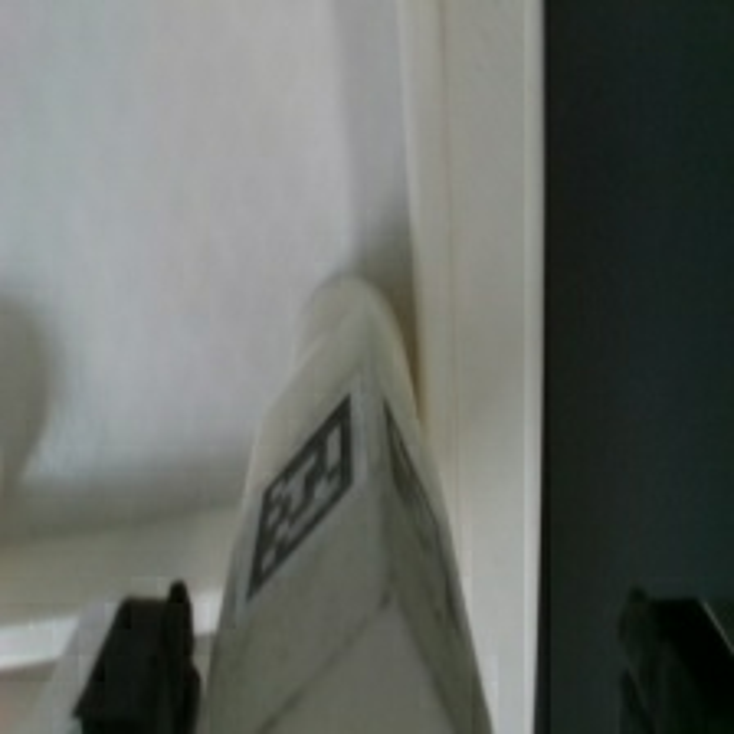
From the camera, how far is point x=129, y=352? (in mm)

Roughly 141 mm.

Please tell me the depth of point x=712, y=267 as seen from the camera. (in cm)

Roughly 14.8 cm.

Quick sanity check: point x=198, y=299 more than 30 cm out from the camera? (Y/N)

N.

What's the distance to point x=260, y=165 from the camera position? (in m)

Roughly 0.133 m.

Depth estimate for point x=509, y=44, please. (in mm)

Roughly 105 mm.

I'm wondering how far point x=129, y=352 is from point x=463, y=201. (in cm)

Roughly 9.2 cm.

